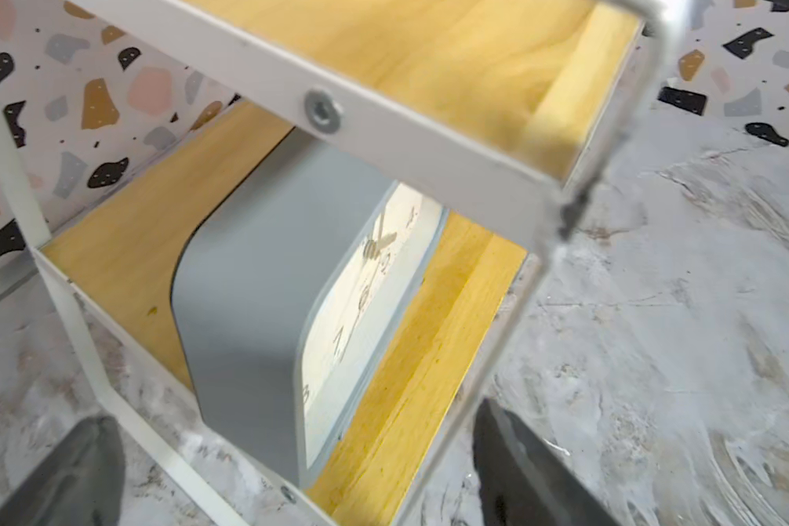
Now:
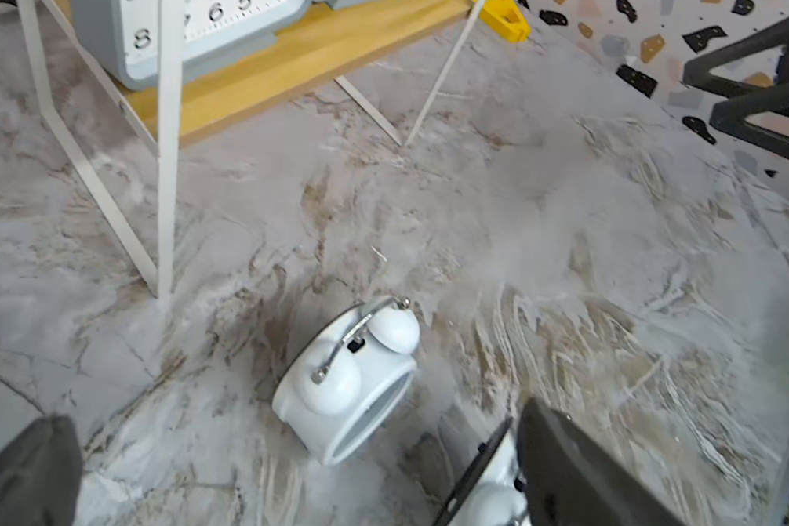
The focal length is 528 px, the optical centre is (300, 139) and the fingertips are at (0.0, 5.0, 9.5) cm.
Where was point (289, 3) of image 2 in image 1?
[423, 226]
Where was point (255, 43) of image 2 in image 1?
[406, 305]
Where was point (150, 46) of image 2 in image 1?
[320, 412]
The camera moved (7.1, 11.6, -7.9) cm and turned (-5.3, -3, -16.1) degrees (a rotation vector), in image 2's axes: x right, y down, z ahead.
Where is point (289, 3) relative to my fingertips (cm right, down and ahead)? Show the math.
Match in image 1: (423, 226)
Lens distortion: small
Without the rotation = (423, 226) rotated by (5.3, 3, 16.1) degrees = (428, 212)
Disparity in y = 212 − 3 = 209 px
Pixels from centre = 212 − 139 = 73 px
Depth = (focal length × move down − pixels from centre × move ahead) ÷ disparity = (528 × 11.6 − 73 × (-7.9)) ÷ 209 = (6124.8 − (-576.7)) ÷ 209 = 6701.5 ÷ 209 = 32.1 cm
Right of the camera ≈ -0.7 cm
Down from the camera ≈ -7.7 cm
From the fingertips = (right, down, depth) − fingertips = (-0.7, -7.7, 32.1) − (0.0, 5.0, 9.5) = (-0.7, -12.7, 22.6) cm
Between the fingers? no
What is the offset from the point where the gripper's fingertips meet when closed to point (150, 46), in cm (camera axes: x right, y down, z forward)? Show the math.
Match in image 1: (320, 412)
Lens distortion: small
Without the rotation = (320, 412) rotated by (5.3, 3, 16.1) degrees = (279, 352)
Disparity in y = 352 − 46 = 306 px
Pixels from centre = 352 − 139 = 213 px
Depth = (focal length × move down − pixels from centre × move ahead) ÷ disparity = (528 × 11.6 − 213 × (-7.9)) ÷ 306 = (6124.8 − (-1682.7)) ÷ 306 = 7807.5 ÷ 306 = 25.5 cm
Right of the camera ≈ -7.3 cm
Down from the camera ≈ -4.2 cm
From the fingertips = (right, down, depth) − fingertips = (-7.3, -4.2, 25.5) − (0.0, 5.0, 9.5) = (-7.3, -9.2, 16.0) cm
Between the fingers? no
